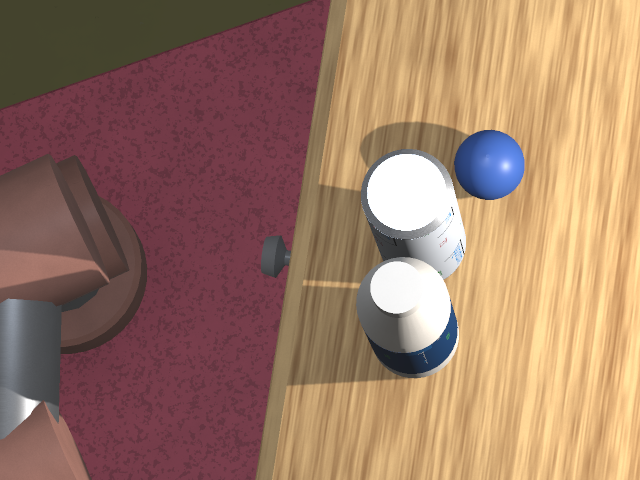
- foreground pick, the point at 113,302 vs the ball located at 489,164: The ball located at 489,164.
- the point at 625,399 distance to camera: 1.81 meters.
- the bottle located at 408,317 depth from viewpoint: 1.71 meters.
- the can located at 414,210 vs the point at 242,460 nearer: The can located at 414,210.
- the point at 321,178 z-depth: 1.86 meters.
- the point at 546,330 depth value: 1.82 meters.
- camera depth of the point at 549,64: 1.86 meters.
- distance camera to the point at 282,479: 1.82 meters.
